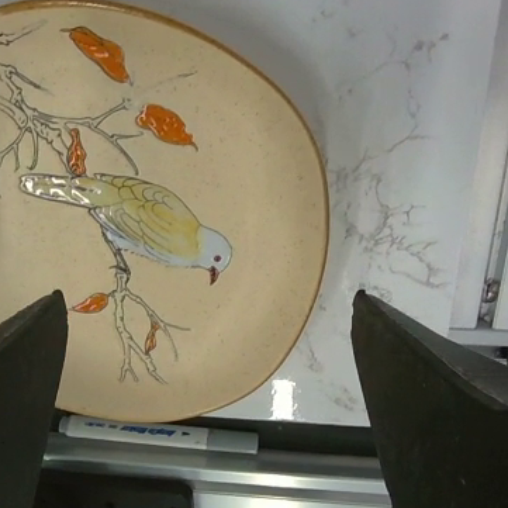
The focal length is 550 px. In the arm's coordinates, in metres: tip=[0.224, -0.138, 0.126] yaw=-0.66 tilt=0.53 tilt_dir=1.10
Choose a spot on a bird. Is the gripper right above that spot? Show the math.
Bird: at (144, 220)
Where the gripper would land: (236, 202)
Gap right in the picture ≈ -0.043 m
Gap up in the picture ≈ -0.010 m
Picture right, in the arm's axes = (cos(yaw), sin(yaw)) = (cos(-0.66), sin(-0.66)) = (0.790, -0.613)
Picture up, in the arm's axes = (-sin(yaw), cos(yaw)) = (0.613, 0.790)
Move = gap right × picture right + gap up × picture up = -0.043 × (0.790, -0.613) + (-0.010) × (0.613, 0.790) = (-0.040, 0.018) m
New position = tip + move = (0.224, -0.138) + (-0.040, 0.018) = (0.184, -0.120) m
Length of the move = √((-0.040)² + 0.018²) = 0.044 m
Lined up (within 0.02 m)? 0.044 ≥ 0.02, so no
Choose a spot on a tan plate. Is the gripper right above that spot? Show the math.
Tan plate: at (92, 151)
Where the gripper would land: (236, 202)
Gap right in the picture ≈ -0.065 m
Gap up in the picture ≈ 0.023 m
Picture right, in the arm's axes = (cos(yaw), sin(yaw)) = (cos(-0.66), sin(-0.66)) = (0.790, -0.613)
Picture up, in the arm's axes = (-sin(yaw), cos(yaw)) = (0.613, 0.790)
Move = gap right × picture right + gap up × picture up = -0.065 × (0.790, -0.613) + 0.023 × (0.613, 0.790) = (-0.037, 0.058) m
New position = tip + move = (0.224, -0.138) + (-0.037, 0.058) = (0.187, -0.080) m
Length of the move = √((-0.037)² + 0.058²) = 0.069 m
Lined up (within 0.02 m)? 0.069 ≥ 0.02, so no
